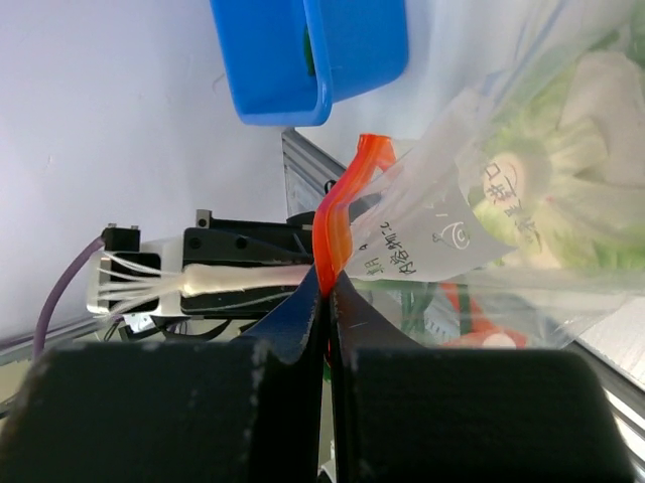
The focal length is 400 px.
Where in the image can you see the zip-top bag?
(484,201)

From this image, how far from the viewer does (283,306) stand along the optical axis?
104 mm

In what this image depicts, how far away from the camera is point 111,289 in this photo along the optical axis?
9.88 inches

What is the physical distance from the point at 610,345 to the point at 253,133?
0.654m

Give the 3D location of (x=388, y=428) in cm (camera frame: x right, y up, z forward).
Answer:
(0.5, -1.7, 3.0)

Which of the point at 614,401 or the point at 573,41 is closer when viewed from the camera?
the point at 573,41

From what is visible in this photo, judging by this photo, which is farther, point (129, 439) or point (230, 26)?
point (230, 26)

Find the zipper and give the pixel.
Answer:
(348, 196)

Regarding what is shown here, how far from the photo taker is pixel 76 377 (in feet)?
0.106

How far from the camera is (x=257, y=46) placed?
1.998ft

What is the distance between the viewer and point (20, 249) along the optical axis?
65.4 centimetres

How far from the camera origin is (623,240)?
27.5cm

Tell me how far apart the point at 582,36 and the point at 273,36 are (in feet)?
1.461

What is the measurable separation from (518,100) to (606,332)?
21.8 centimetres

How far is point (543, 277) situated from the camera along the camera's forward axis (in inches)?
11.96

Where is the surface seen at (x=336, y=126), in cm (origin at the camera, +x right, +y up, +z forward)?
(1.7, 14.3, 63.4)

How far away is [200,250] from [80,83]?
478mm

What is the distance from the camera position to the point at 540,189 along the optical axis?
0.311m

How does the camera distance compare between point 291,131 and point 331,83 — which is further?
point 291,131
